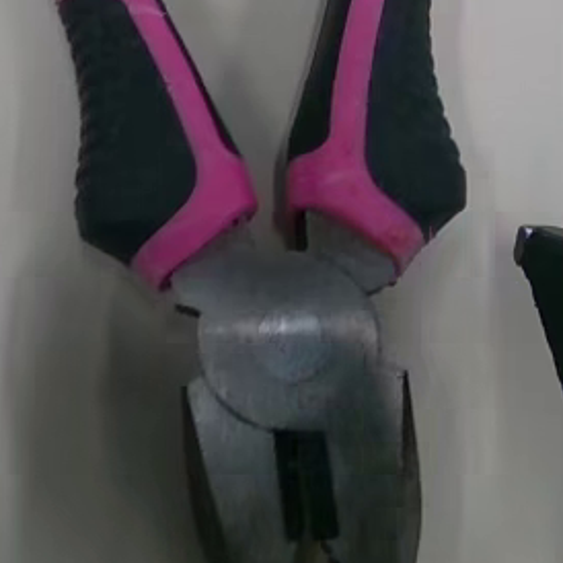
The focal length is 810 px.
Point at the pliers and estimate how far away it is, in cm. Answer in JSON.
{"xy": [301, 446], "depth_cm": 9.0}
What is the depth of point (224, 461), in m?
0.091
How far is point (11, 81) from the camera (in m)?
0.118
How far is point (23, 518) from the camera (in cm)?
10.2
